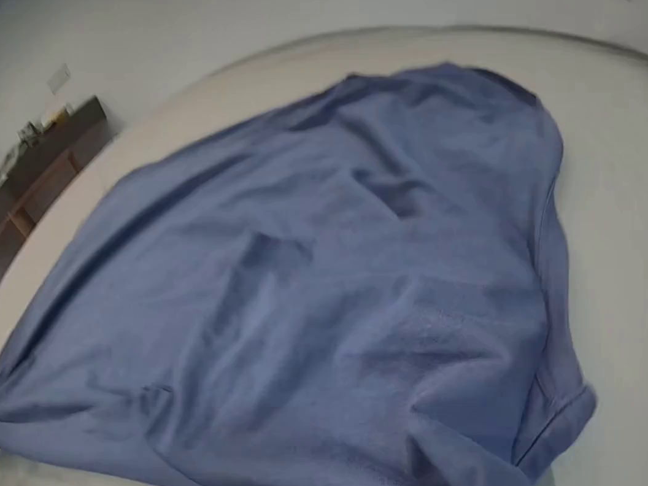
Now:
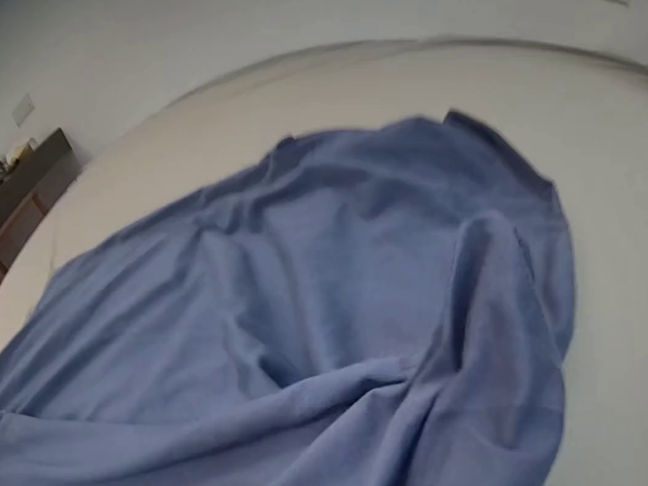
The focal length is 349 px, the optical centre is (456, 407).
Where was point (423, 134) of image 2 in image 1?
[448, 77]
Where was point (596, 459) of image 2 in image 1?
[571, 231]
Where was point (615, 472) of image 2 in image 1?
[585, 240]
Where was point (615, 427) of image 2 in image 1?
[584, 219]
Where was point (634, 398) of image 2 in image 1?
[598, 209]
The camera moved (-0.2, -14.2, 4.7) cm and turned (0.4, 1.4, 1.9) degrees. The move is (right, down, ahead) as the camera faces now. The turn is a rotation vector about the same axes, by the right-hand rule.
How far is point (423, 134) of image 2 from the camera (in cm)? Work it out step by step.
Match in image 1: (448, 77)
Lens distortion: too large to triangulate
Depth: about 23.4 cm
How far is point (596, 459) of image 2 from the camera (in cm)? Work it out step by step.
Match in image 1: (571, 231)
Lens distortion: too large to triangulate
Depth: about 16.1 cm
